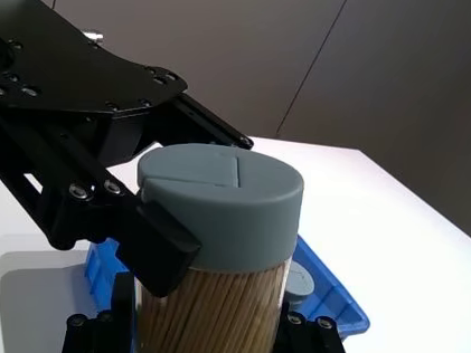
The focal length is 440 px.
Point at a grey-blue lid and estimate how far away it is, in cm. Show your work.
Pixel: (235, 197)
Edge pixels: (142, 199), (298, 218)
Apparent span = √((298 − 142)² + (218 − 199)²) = 157 px
True span ≈ 4.6 cm
Depth = focal length × true span ÷ apparent span = 440 × 4.6 ÷ 157 = 12.9 cm
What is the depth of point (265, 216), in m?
0.119
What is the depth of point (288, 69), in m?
1.720
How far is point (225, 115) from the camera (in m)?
1.729
